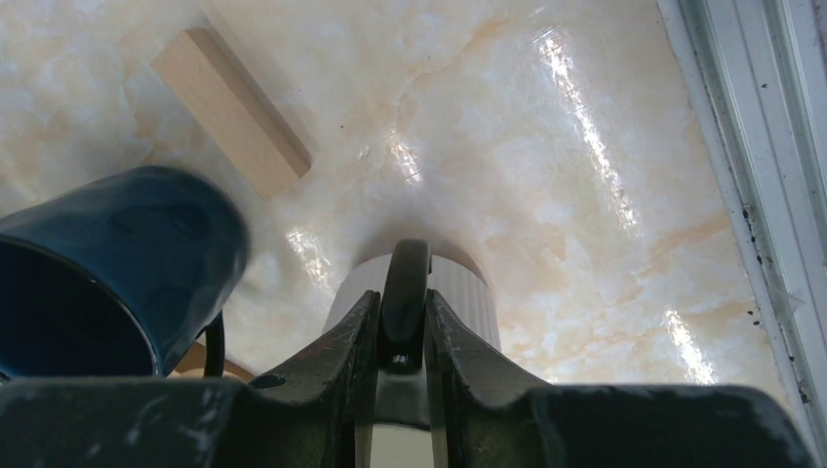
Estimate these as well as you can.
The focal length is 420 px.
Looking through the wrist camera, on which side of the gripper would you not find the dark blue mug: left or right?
Right
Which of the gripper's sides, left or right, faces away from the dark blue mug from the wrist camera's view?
Right
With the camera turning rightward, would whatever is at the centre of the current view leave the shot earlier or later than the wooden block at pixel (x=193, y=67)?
Later
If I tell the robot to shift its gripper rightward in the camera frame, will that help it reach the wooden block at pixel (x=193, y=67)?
No
